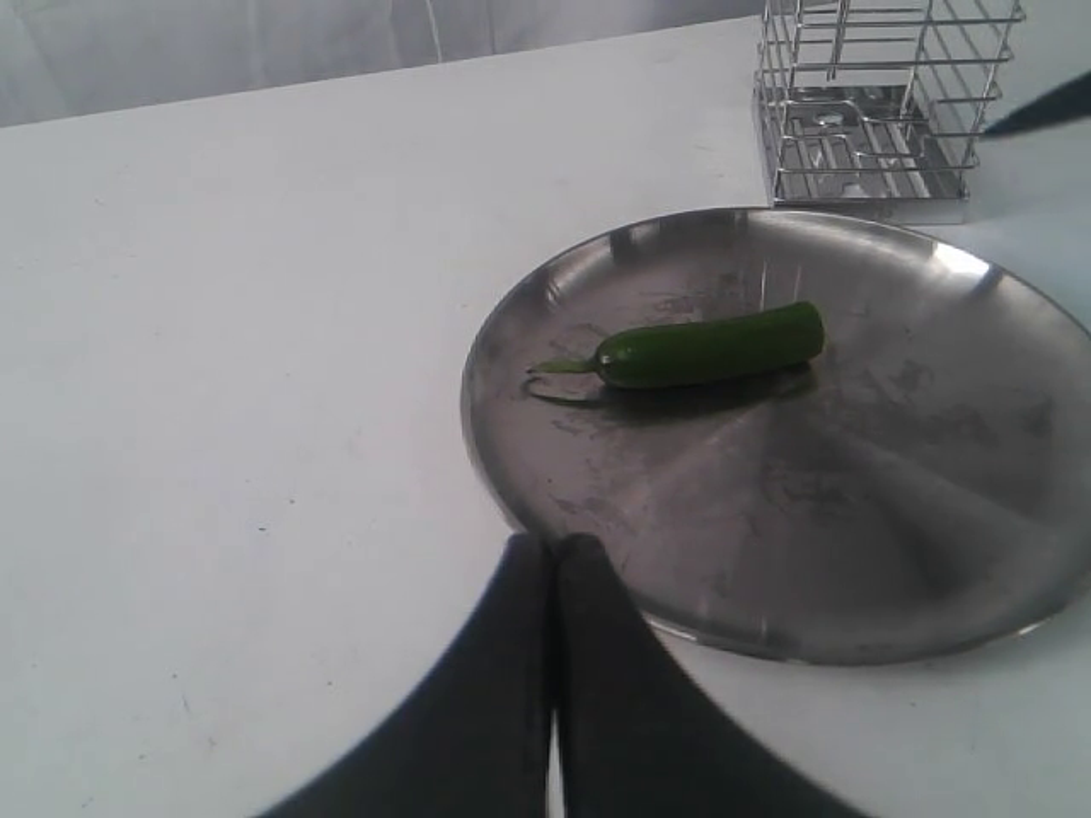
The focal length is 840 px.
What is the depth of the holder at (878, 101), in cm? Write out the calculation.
Physical size ≈ 15.4 cm
Edges: (756, 101), (994, 101)
Size in pixels = 994 - 756 = 238 px
Depth = focal length * physical size / size in pixels = 840 * 15.4 / 238 = 54.4 cm
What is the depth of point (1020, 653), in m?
0.257
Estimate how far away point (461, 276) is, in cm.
44.1
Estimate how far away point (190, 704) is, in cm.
26.0
